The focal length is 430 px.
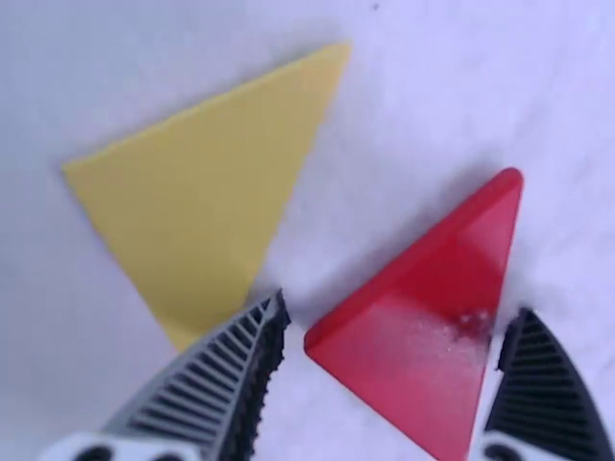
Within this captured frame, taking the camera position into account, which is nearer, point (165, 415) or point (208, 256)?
point (165, 415)

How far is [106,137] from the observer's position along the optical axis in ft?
0.319

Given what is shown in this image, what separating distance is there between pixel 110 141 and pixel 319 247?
0.177ft

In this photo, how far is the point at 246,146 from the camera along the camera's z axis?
97 millimetres

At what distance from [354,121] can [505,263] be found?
51mm

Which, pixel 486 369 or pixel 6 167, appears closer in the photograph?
pixel 6 167

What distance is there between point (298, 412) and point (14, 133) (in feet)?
0.345

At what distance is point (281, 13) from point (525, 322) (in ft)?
0.296

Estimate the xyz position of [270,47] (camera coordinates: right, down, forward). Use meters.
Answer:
(-0.008, -0.037, 0.088)

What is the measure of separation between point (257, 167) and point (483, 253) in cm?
5.7

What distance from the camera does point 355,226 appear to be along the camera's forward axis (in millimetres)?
105

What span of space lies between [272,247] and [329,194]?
2.0 cm

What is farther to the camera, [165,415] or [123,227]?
[123,227]

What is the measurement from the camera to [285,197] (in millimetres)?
102

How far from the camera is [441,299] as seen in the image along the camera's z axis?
0.108 metres

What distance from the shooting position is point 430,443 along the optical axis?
131 mm

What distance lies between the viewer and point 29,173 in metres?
0.101

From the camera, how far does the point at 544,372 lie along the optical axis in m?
0.093

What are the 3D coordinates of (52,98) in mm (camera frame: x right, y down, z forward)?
(-55, -29, 94)

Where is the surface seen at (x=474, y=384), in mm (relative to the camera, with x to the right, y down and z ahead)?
(46, 43, 120)

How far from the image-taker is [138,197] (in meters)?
0.103
